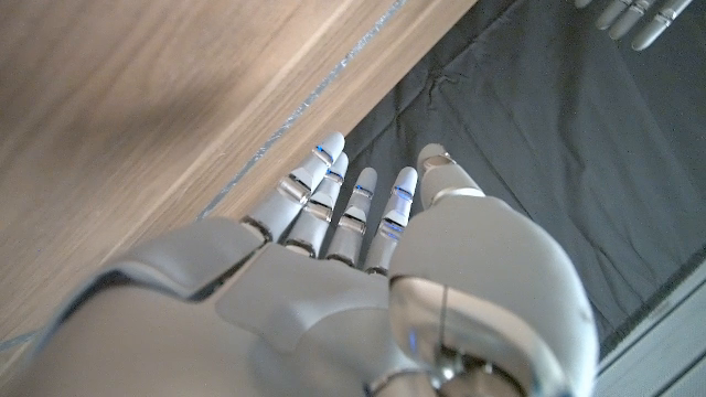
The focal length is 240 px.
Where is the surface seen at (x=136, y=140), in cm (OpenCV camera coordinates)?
(-15.7, -4.4, 17.4)

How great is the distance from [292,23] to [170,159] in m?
0.149

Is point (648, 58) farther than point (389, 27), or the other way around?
point (648, 58)

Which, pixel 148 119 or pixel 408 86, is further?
pixel 408 86

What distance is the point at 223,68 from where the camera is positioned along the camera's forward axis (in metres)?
0.183

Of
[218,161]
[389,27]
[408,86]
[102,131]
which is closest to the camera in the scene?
[102,131]

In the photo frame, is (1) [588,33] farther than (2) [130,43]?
Yes

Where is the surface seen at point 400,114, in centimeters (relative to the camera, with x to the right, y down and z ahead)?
(10.3, -20.3, 57.8)

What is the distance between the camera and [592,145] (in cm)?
60.0

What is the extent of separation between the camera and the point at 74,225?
0.190 meters

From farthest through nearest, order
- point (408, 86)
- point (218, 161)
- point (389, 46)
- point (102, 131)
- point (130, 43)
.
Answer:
1. point (408, 86)
2. point (389, 46)
3. point (218, 161)
4. point (102, 131)
5. point (130, 43)

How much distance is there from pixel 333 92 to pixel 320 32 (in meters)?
0.122

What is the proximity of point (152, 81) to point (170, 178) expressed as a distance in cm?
10.5

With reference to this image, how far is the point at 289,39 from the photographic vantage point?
210 millimetres

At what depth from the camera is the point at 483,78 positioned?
58.3 cm

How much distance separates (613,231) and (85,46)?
0.920 meters

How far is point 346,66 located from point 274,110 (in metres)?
0.118

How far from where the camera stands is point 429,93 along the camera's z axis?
579 millimetres

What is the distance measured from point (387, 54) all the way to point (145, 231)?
1.305 feet

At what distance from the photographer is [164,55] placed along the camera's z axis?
0.476ft

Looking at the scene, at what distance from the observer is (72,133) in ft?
0.461

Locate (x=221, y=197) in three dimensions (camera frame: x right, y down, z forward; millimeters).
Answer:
(-188, -12, 339)

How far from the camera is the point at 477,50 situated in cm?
58.0
